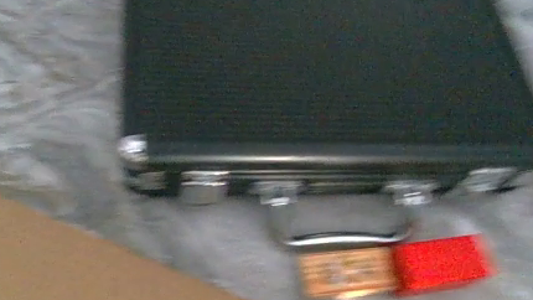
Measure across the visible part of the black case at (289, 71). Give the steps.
Actual span: about 28.1 cm
Edges: (125, 65), (526, 80)
Span in pixels = sqrt((526 - 125)^2 + (80 - 65)^2) = 401 px
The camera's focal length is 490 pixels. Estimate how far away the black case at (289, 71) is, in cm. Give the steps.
Distance = focal length * actual span / span in pixels = 490 * 28.1 / 401 = 34.3 cm
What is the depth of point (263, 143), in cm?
29.8
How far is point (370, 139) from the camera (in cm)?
30.7
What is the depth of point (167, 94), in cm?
30.4
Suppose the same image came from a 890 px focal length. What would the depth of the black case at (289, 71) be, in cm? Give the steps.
Distance = focal length * actual span / span in pixels = 890 * 28.1 / 401 = 62.4 cm
